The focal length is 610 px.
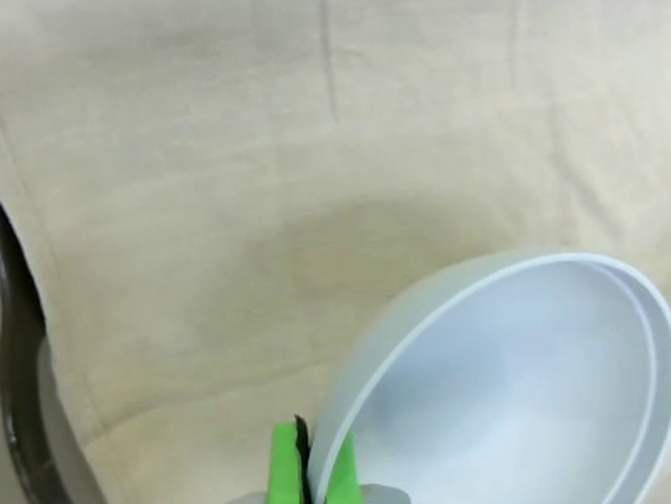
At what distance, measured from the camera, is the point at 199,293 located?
193 mm

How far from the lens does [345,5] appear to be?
196 mm

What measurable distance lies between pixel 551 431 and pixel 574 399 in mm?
12

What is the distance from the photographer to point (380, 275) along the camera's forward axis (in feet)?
0.710

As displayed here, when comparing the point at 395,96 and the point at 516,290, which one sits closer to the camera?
the point at 516,290

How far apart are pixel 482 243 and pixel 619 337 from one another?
79mm

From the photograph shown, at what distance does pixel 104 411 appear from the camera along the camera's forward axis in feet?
0.616

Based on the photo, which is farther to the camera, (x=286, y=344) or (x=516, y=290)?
(x=286, y=344)

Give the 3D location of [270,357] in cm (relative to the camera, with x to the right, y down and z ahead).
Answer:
(-2.2, 3.6, 20.3)

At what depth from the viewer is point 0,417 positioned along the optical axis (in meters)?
0.174

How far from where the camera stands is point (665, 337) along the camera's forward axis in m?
0.162

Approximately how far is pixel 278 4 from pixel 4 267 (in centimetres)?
12.1

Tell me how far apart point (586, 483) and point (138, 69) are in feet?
0.627

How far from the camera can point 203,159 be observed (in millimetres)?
187

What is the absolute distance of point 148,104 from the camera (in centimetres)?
17.7

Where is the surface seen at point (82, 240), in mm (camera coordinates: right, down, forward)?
(-77, -3, 175)

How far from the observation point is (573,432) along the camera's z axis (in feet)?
0.575

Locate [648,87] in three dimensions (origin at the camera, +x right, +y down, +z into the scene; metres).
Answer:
(0.159, -0.080, 0.271)

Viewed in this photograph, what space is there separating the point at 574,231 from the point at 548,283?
10.8 cm

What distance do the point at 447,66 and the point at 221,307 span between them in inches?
4.73
